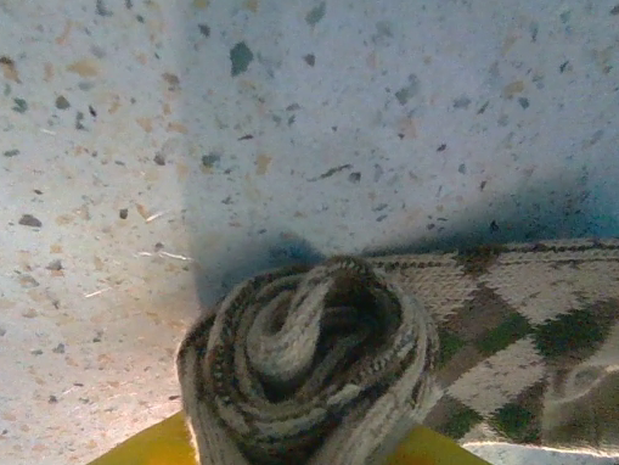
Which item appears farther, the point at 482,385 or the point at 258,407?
the point at 482,385

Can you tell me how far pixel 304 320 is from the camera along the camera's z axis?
2.95 inches

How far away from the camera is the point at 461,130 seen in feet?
0.28

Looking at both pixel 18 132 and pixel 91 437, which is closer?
pixel 18 132

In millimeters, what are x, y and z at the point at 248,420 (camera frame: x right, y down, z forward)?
(-9, 28, 69)

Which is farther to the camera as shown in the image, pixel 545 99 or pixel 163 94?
pixel 545 99

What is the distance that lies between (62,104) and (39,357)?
0.05 m

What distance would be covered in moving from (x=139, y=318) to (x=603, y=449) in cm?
12.6

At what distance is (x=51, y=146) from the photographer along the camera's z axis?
0.07 meters

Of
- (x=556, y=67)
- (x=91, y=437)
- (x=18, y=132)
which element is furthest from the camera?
(x=91, y=437)

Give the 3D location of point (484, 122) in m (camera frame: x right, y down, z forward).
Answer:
(0.030, -0.019, 0.084)

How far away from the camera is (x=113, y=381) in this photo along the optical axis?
9.5 centimetres

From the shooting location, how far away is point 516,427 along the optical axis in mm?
122

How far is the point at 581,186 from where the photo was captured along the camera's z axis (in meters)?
0.10

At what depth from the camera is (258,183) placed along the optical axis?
7.8cm

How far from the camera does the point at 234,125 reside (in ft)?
0.23

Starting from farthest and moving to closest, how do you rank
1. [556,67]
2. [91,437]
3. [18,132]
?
[91,437], [556,67], [18,132]

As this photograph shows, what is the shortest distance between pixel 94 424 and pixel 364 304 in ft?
0.22

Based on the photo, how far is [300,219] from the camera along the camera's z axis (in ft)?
0.28

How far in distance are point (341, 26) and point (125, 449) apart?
69 millimetres

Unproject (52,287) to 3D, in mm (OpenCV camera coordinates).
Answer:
(-44, 9, 78)

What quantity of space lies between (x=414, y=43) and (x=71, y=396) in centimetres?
9.2
